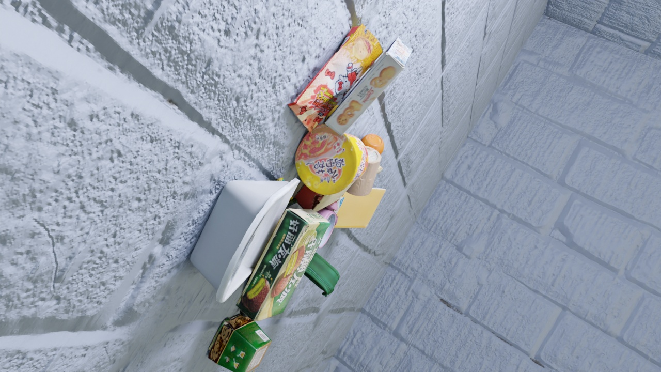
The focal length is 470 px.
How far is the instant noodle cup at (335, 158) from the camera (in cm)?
99.8
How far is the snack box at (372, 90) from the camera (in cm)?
93.6
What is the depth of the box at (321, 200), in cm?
111.3
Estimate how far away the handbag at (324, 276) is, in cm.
136.3
